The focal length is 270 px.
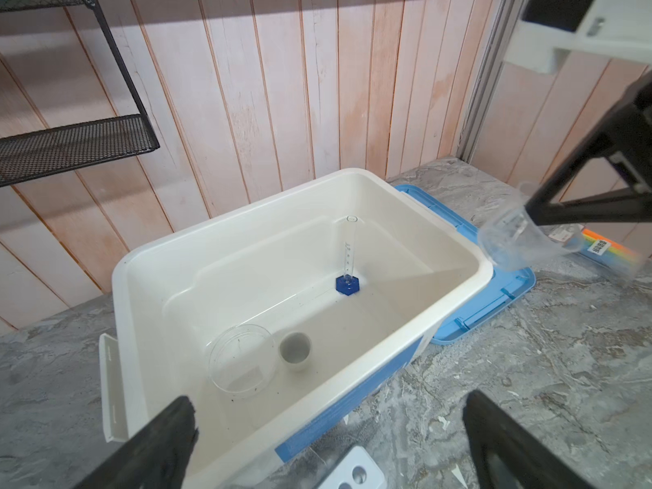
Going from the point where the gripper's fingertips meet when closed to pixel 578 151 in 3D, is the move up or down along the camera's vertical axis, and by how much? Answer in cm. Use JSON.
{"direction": "up", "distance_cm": 10.7}

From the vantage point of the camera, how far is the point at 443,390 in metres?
0.350

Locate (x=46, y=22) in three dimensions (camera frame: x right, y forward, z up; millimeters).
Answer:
(-296, 299, 221)

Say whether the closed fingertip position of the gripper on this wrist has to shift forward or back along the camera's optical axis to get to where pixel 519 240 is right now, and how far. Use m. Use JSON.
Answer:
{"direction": "forward", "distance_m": 0.119}

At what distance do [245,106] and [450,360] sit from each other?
18.74 inches

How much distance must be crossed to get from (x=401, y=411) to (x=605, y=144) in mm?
313

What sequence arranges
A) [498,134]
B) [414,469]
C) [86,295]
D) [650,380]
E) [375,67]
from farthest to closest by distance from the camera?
[498,134] > [375,67] > [86,295] > [650,380] > [414,469]

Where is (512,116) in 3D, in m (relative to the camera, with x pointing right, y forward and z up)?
(0.462, 0.683, 0.295)

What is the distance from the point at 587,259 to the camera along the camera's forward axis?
0.501 meters

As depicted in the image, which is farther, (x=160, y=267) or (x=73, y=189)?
(x=73, y=189)

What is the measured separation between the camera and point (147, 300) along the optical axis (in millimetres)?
295

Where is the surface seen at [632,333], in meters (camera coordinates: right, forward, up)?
(0.455, 0.398, -0.124)

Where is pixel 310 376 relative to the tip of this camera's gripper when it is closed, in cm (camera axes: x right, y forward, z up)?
(-2.1, 27.2, -11.3)

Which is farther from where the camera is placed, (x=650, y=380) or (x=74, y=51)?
(x=650, y=380)

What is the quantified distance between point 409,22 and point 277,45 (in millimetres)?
272

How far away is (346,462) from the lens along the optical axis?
262 mm

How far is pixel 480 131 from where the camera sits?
0.755 metres

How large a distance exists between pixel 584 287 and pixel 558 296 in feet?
0.180

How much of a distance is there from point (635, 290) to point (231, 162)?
71.4 cm

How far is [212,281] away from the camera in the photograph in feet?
1.167

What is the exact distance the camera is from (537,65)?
163mm

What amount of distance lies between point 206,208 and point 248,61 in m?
0.232

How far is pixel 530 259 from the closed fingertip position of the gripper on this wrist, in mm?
201

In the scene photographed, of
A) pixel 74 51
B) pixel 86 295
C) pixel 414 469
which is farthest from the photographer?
pixel 86 295

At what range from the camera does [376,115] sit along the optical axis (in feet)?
1.946

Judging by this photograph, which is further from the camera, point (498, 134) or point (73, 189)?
point (498, 134)

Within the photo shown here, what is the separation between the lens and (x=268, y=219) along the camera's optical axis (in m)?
0.361
